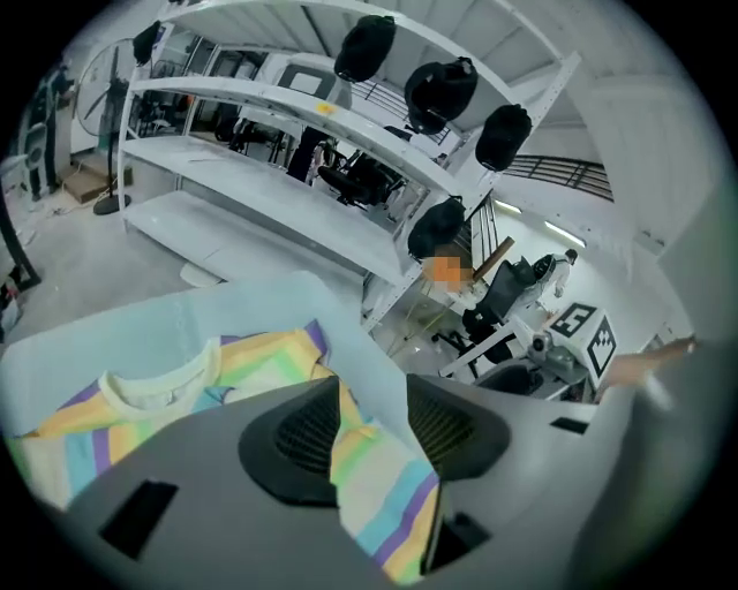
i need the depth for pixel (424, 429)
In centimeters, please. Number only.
7.4

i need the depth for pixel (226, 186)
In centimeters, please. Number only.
51.9

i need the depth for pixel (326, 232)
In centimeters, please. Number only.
67.1

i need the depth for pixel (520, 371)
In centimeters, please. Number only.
17.1

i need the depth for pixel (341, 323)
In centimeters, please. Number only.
31.8

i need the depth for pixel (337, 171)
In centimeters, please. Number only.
133.9

